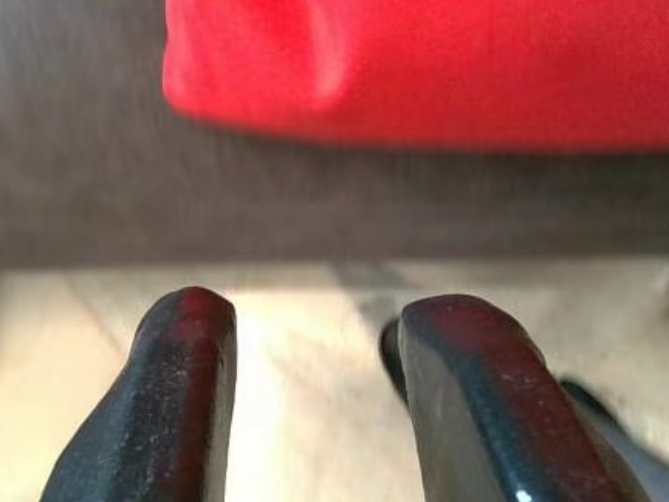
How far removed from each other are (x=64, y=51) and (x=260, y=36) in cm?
10.9

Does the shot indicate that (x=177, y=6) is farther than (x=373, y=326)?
No

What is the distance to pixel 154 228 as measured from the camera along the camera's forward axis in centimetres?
29.4

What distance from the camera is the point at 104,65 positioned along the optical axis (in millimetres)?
245

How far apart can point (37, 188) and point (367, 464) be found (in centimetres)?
47.1

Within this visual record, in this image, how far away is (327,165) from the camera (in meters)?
0.264

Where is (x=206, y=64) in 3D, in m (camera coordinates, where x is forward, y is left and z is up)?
(0.204, 0.042, 0.060)

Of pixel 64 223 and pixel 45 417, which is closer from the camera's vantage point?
pixel 64 223

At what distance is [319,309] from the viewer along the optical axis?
66.1 centimetres

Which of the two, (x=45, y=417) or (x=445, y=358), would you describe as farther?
(x=45, y=417)

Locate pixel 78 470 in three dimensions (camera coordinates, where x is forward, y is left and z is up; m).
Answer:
(0.058, 0.025, -0.021)

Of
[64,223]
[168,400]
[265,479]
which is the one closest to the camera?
[168,400]

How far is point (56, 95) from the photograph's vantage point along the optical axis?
9.94 inches

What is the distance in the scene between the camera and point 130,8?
0.237 m

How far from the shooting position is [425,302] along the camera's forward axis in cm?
9.7

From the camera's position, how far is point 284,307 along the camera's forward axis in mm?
665

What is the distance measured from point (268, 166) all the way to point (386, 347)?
0.408 m

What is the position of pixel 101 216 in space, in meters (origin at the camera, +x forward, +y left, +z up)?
(0.288, 0.109, 0.016)

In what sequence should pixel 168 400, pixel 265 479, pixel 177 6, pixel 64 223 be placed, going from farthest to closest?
pixel 265 479, pixel 64 223, pixel 177 6, pixel 168 400

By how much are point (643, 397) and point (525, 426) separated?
0.647m

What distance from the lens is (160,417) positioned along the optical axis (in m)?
0.061

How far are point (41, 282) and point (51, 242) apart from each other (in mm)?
442

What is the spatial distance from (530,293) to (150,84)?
49.7 cm
